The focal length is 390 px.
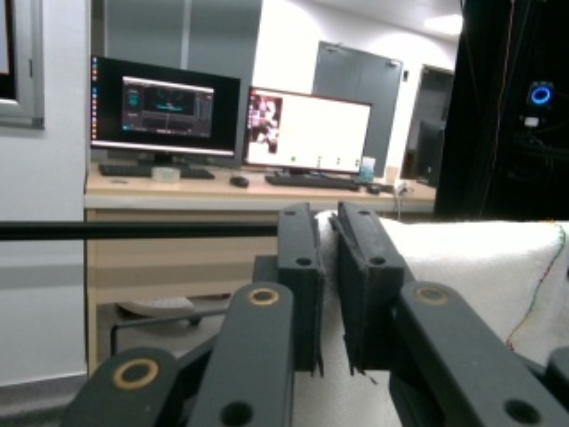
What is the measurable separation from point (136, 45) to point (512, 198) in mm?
1700

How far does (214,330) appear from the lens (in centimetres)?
183.6

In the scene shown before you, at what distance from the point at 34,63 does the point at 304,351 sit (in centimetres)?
124.9

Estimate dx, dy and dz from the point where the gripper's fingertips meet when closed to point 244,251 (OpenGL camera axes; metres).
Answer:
(-0.168, -0.143, -1.411)

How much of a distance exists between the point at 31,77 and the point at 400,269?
1254mm

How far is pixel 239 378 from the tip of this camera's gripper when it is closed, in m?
0.067

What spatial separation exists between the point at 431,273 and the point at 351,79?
5.549 m

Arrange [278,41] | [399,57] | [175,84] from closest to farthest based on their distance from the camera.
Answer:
[175,84], [278,41], [399,57]

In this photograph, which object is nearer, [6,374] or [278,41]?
[6,374]

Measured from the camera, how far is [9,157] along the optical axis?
1076mm

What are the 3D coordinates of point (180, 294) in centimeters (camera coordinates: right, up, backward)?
(-39.3, -30.6, -145.7)

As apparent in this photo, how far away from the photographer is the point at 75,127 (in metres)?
1.127

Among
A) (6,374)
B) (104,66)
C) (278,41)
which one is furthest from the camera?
(278,41)

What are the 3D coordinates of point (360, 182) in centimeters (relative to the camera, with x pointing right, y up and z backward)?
(38.5, 15.9, -197.4)

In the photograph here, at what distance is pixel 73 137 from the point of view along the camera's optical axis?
1131 mm

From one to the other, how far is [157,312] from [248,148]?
86.2 cm

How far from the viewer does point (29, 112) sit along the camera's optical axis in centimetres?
105.7

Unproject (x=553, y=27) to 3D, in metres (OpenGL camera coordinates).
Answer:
(0.959, 0.662, -1.362)

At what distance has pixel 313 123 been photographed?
6.005 ft

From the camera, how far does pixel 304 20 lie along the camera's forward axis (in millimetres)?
4741

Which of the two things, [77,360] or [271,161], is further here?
[271,161]

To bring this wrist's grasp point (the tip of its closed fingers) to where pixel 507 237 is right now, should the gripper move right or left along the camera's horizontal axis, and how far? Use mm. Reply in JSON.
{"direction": "right", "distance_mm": 80}

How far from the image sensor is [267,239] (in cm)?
155.0

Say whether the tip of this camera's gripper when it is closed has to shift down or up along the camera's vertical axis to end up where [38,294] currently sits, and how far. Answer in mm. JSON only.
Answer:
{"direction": "down", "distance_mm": 248}

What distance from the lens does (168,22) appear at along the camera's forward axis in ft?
5.616

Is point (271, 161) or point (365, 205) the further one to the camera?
point (271, 161)

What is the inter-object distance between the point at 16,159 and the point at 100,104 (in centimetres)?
50.5
